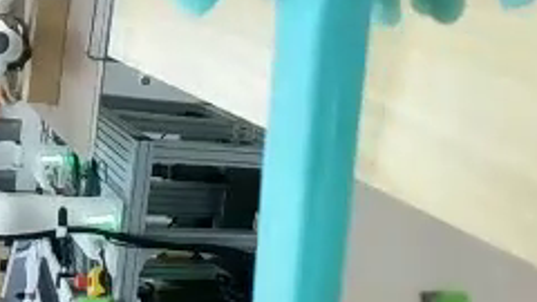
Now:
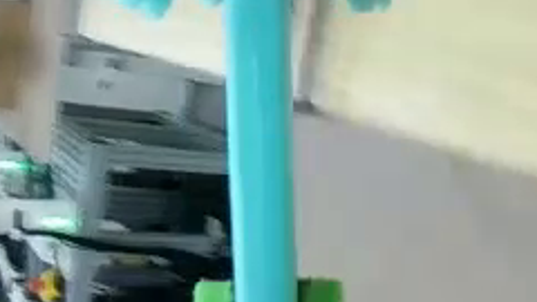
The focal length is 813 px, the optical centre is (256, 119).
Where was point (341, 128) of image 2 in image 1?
hidden
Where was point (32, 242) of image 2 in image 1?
[77, 239]
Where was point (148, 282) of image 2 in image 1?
[196, 276]
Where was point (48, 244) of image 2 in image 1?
[93, 241]
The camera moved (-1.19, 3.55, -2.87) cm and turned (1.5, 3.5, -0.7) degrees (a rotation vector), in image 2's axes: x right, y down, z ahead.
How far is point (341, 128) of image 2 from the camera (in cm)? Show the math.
In image 1: hidden, so can't triangulate
Depth ≈ 95.7 cm
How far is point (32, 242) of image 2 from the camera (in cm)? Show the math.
In image 1: (77, 239)
Lens distortion: too large to triangulate
Depth ≈ 230.8 cm
